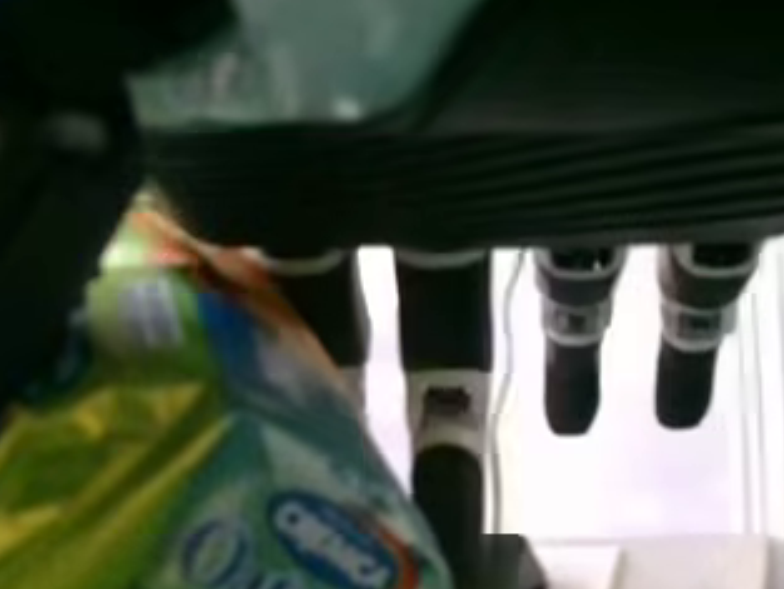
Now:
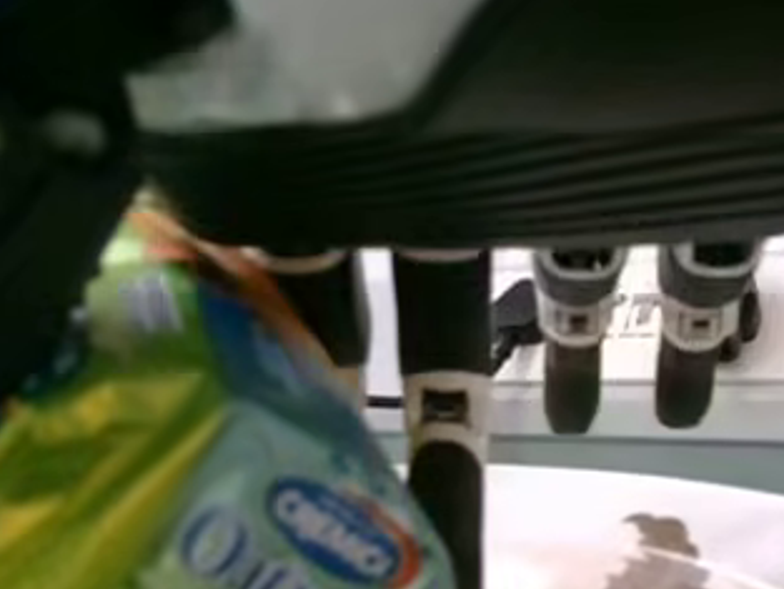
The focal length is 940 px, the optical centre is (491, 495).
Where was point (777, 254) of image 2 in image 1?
[565, 542]
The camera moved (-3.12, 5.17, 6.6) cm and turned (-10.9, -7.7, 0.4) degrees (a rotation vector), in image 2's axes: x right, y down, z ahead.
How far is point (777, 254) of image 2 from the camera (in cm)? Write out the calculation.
In image 1: (565, 542)
Lens distortion: too large to triangulate
Estimated depth ~ 48.1 cm
